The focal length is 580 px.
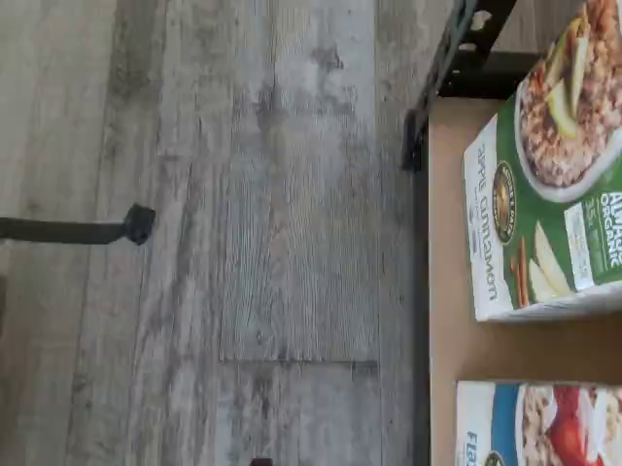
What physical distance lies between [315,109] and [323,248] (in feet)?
0.419

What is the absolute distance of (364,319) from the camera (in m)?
0.489

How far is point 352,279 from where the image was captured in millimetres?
496

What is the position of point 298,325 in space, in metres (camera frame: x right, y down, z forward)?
(-0.017, 0.068, 0.488)

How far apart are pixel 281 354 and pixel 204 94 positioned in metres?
0.241

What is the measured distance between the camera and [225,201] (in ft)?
1.667

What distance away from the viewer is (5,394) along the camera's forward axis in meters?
0.475

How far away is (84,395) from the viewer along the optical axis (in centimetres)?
47.5

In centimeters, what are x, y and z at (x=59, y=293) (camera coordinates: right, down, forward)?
(-21.6, 4.2, 49.1)

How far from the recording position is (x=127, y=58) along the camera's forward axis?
0.532 m

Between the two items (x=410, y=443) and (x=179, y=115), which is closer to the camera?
(x=410, y=443)

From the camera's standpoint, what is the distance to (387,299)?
49.3 cm

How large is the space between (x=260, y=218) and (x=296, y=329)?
0.328ft

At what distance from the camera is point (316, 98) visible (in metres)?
0.530

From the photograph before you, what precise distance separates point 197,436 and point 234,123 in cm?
26.7

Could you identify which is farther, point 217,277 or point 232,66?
point 232,66

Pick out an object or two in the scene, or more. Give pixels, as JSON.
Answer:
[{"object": "bottom shelf", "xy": [452, 291]}]

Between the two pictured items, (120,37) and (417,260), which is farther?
(120,37)
